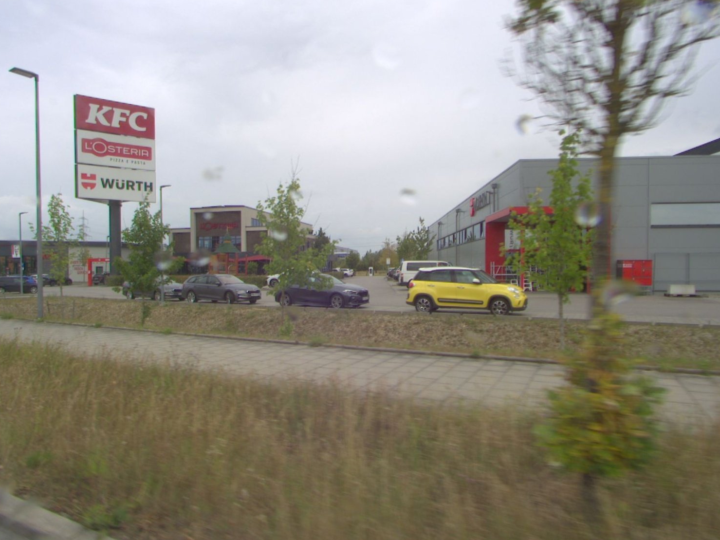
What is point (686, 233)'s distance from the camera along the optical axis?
81.5 ft

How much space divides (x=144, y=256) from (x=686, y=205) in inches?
1017

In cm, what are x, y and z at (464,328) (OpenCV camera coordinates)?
(325, 178, 1532)

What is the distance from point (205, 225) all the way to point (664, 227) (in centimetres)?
5226

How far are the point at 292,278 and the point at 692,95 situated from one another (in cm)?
1246

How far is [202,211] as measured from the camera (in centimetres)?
6234

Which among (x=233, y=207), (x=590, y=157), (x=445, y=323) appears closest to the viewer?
(x=590, y=157)

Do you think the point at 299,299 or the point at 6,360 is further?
the point at 299,299

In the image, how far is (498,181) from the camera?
29368 millimetres

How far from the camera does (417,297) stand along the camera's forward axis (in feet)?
58.3

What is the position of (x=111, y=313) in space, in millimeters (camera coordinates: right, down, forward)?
(-13132, 2219, 24378)

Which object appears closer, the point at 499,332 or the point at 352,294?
the point at 499,332

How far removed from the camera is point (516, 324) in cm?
1526

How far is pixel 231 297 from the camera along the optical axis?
74.0ft

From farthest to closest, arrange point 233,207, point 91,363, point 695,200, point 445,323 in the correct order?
1. point 233,207
2. point 695,200
3. point 445,323
4. point 91,363

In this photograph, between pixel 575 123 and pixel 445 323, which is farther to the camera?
pixel 445 323

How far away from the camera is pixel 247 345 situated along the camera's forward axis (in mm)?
8906

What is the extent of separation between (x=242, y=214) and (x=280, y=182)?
1889 inches

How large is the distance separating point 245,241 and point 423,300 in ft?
155

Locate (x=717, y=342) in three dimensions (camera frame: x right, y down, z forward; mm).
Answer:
(8873, 1740, 12531)

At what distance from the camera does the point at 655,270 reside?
2486 cm

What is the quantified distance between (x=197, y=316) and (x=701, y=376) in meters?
19.0

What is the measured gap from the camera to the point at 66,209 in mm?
22172
